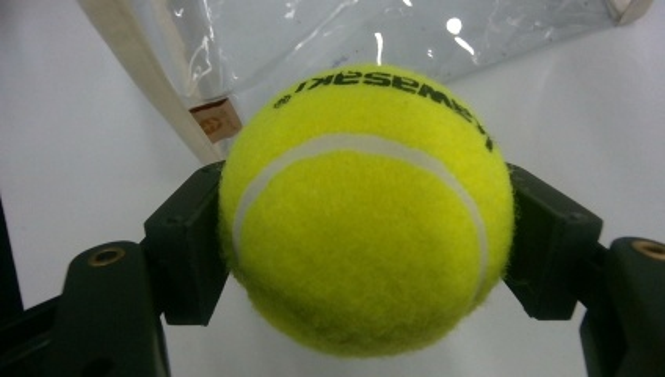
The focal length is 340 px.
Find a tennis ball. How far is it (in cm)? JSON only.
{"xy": [366, 200], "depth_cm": 6.3}
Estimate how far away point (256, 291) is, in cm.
7.2
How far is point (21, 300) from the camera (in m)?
0.206
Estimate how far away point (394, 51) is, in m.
0.198
